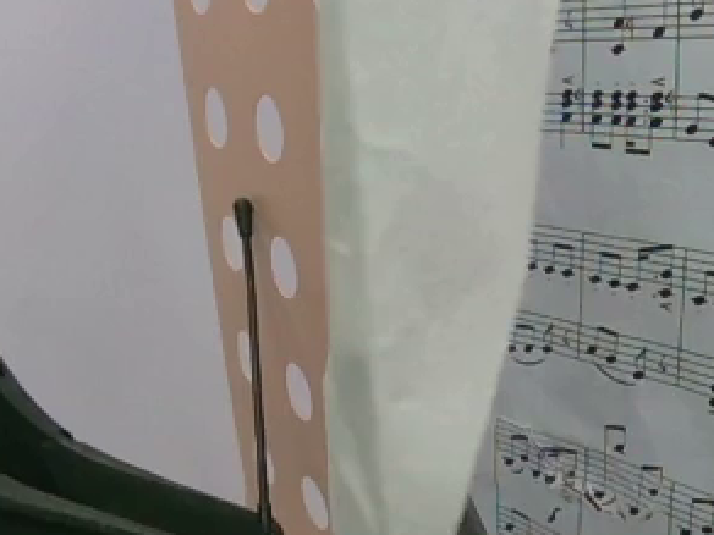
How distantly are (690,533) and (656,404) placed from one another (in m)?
0.024

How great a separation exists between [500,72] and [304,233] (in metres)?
0.211

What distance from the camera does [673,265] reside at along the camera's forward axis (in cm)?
15.7

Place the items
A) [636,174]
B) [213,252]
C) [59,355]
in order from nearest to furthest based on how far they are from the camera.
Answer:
1. [636,174]
2. [213,252]
3. [59,355]

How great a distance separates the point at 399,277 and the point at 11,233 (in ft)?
2.194

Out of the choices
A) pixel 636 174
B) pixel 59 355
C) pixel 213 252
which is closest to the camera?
pixel 636 174

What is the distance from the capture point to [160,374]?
75.2 centimetres

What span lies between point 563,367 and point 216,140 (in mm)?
182

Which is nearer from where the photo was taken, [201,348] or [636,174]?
[636,174]

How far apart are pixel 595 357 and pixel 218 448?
636 mm

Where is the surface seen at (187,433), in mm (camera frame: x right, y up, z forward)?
(-133, -132, 768)

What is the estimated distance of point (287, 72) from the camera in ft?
0.912

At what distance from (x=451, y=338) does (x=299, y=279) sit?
0.221 meters

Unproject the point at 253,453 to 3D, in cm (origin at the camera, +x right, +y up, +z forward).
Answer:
(-3.9, -7.1, 36.6)

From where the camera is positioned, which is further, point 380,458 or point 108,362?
point 108,362

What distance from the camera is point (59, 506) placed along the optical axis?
248 millimetres

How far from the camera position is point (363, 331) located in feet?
0.257

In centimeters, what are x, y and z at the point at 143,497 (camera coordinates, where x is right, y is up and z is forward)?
(-6.3, -6.9, 28.9)

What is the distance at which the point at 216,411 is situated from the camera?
2.531ft

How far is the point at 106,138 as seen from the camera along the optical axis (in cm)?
71.0

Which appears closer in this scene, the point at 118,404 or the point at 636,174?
the point at 636,174

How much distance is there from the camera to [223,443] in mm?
779

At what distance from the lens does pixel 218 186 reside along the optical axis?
0.338 metres
